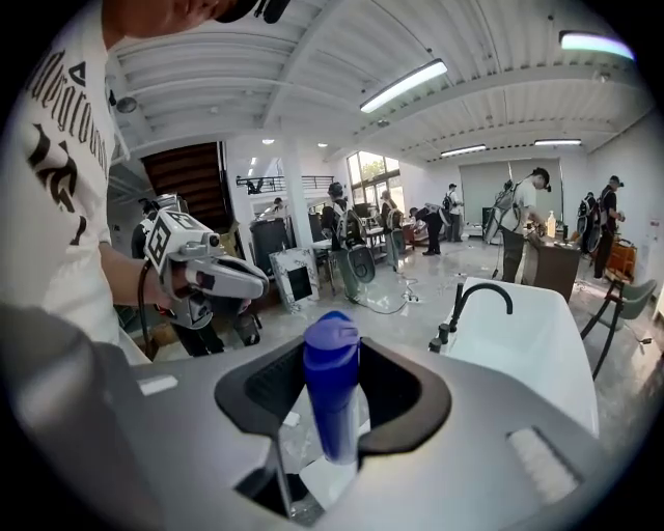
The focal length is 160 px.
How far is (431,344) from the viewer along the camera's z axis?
490 millimetres

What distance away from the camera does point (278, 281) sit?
2.160 meters

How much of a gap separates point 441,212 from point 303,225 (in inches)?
116.90

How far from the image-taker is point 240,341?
5.159 feet

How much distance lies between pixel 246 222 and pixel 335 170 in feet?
15.136

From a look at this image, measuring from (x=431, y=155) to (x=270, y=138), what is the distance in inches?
182.38

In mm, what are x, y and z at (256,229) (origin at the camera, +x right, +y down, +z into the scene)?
(-1246, -530, 2354)

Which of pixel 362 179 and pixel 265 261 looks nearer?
pixel 265 261

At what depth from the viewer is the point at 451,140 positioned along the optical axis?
2.818 metres

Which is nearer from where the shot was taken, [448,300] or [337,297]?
[448,300]

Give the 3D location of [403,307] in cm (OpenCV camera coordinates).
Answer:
(84.7, 55.2, 177.7)

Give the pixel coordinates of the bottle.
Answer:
(332, 385)

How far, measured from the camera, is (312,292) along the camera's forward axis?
2.196m

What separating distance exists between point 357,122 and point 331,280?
2964 millimetres

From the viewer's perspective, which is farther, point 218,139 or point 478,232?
point 478,232

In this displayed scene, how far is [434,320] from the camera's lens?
4.640 feet

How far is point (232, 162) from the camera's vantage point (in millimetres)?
1884

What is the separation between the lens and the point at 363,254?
6.479 ft
